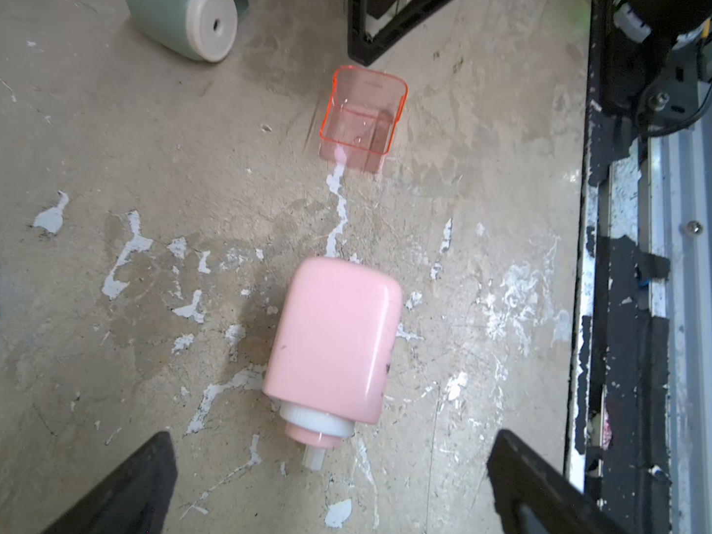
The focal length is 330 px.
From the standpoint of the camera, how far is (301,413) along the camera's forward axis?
0.138 m

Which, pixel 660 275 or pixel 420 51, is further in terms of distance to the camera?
pixel 420 51

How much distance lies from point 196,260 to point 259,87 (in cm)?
14.8

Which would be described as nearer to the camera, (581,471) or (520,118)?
(581,471)

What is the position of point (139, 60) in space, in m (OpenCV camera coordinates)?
(-0.187, -0.167, 0.271)

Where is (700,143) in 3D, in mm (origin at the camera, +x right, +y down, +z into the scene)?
(275, -93, 281)

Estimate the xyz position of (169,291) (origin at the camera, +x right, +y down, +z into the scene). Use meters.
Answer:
(-0.129, 0.016, 0.220)

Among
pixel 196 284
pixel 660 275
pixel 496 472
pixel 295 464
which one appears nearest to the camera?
pixel 496 472

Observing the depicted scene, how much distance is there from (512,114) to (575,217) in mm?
94

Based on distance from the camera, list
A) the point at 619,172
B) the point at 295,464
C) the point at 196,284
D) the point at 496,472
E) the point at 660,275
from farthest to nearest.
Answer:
the point at 619,172
the point at 660,275
the point at 196,284
the point at 295,464
the point at 496,472

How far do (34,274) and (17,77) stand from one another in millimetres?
171

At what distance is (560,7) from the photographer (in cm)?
32.0

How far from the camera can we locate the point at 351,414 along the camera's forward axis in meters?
0.137

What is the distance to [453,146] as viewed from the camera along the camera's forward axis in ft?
0.882

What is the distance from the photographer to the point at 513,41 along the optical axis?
0.997 feet

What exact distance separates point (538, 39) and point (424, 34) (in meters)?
0.103

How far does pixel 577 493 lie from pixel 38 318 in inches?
11.55

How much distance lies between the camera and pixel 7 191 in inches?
9.09

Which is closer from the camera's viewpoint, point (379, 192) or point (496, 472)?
point (496, 472)

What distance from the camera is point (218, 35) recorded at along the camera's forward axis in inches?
10.02

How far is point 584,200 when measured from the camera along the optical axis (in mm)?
264

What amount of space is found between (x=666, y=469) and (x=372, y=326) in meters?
0.213

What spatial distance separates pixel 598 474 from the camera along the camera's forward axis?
211 millimetres
